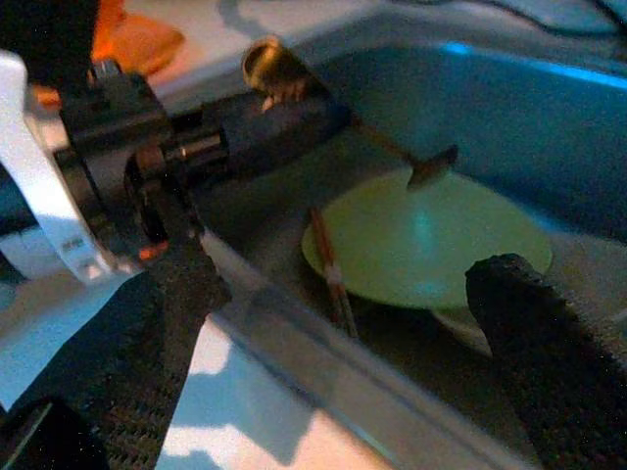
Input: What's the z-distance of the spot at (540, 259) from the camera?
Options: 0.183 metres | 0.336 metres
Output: 0.336 metres
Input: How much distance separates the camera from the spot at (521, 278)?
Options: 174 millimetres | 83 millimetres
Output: 83 millimetres
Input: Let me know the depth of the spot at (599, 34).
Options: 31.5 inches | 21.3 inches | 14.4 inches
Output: 14.4 inches
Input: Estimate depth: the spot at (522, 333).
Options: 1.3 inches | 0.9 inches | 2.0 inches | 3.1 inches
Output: 3.1 inches
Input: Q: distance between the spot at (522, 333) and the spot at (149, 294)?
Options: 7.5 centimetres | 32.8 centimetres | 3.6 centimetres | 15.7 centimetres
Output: 7.5 centimetres
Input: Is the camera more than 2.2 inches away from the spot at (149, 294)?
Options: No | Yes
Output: Yes
